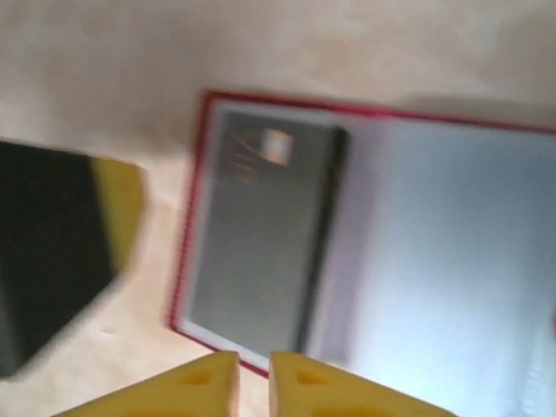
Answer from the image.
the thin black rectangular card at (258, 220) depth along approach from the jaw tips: 3.7 inches
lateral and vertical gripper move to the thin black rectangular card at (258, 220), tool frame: right: 0.1 inches / down: 0.8 inches
